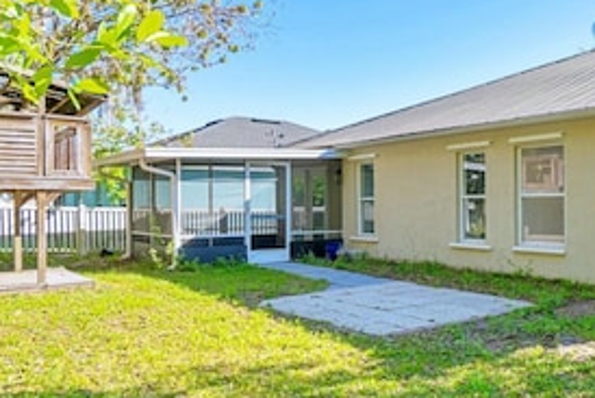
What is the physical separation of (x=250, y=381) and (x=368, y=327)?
7.57 ft

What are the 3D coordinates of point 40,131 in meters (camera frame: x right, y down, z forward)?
(-4.21, -1.12, 11.87)

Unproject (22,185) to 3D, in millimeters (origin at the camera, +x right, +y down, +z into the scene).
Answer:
(-4441, -194, 11720)

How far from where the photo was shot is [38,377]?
246 inches

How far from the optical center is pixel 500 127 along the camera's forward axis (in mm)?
10703

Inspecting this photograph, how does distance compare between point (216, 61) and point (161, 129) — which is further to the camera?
point (161, 129)

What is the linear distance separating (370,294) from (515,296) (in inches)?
90.7

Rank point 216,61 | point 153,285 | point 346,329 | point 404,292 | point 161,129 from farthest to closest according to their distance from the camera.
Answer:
point 161,129 > point 216,61 > point 153,285 > point 404,292 > point 346,329

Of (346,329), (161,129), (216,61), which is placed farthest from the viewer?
(161,129)

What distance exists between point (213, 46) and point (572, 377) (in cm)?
1159

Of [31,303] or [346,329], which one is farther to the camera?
[31,303]

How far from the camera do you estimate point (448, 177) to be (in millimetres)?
12671

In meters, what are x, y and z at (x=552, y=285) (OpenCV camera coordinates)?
(4.13, 1.40, 9.67)

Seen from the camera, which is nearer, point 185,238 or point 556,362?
point 556,362

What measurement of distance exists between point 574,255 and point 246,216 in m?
8.34

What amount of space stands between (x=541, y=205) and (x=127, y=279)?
7.93 metres

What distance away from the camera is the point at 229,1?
569 inches

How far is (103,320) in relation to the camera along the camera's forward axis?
28.8ft

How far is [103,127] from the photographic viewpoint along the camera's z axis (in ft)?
58.9

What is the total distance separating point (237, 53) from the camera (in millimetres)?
14952

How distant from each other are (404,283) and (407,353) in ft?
15.9

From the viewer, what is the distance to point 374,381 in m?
5.42

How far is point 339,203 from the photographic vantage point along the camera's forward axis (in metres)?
16.6
